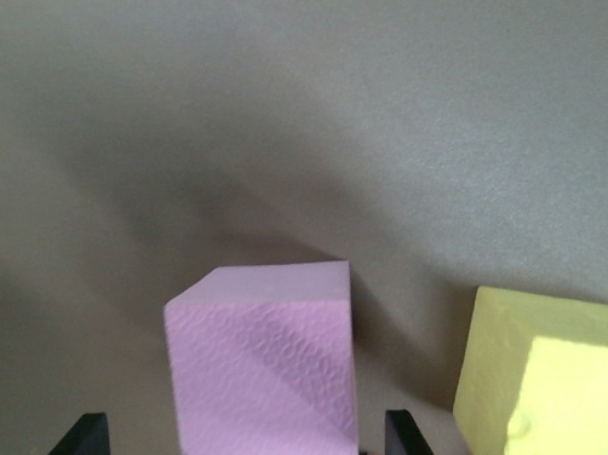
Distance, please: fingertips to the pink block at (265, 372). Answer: about 3.2 centimetres
